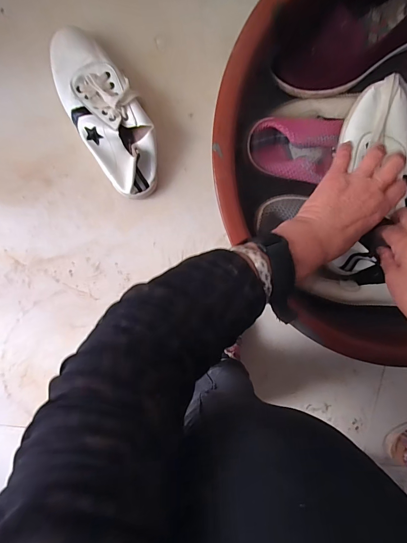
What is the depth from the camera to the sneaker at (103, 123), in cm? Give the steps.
Edges: (59, 30), (152, 192)
Physical size across the line of sight ≈ 27.6 cm
Size in the image = √((152 − 59)² + (192 − 30)²) = 187 px
Focal length ≈ 330 px
Depth = focal length × physical size / size in the image = 330 × 27.6 / 187 = 48.7 cm
